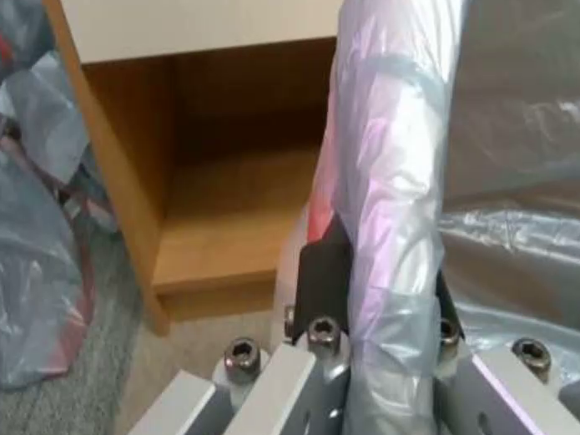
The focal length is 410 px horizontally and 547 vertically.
How far off is pixel <179, 146> from whoever took this picture in millimetres? Roughly is fine. Number only. -> 654
What is the Euclidean distance between pixel <176, 353> and pixel <179, 146> in millimetres? Roughly is fine. Number only. -> 254
If you measured straight from pixel <209, 223> to pixel <46, 349> with a ruler, what would you get in millimetres? Roughly is fine. Number only. -> 223
